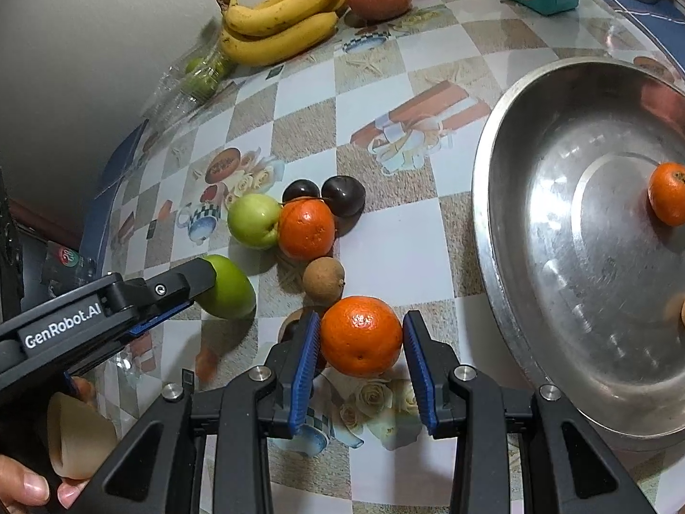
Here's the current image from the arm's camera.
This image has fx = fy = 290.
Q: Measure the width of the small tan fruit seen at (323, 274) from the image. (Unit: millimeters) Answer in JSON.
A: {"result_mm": 23}
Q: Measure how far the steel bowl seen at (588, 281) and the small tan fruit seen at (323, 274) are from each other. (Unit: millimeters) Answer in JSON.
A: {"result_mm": 148}
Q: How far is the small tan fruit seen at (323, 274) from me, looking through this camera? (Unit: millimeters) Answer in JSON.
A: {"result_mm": 159}
